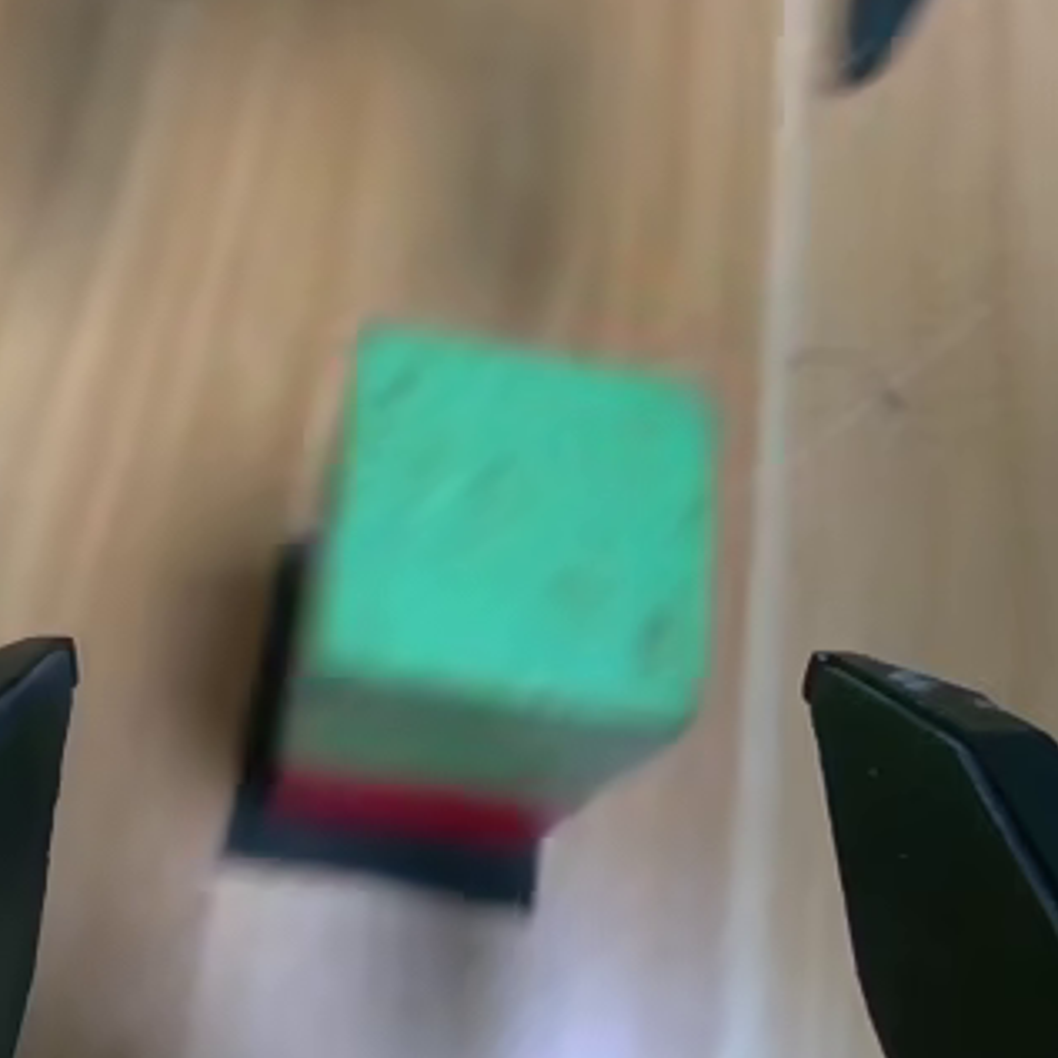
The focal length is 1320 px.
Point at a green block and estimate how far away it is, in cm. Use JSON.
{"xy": [508, 592], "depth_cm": 14.0}
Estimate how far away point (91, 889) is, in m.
0.194
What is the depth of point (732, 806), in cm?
20.9
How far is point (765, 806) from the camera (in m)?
0.210
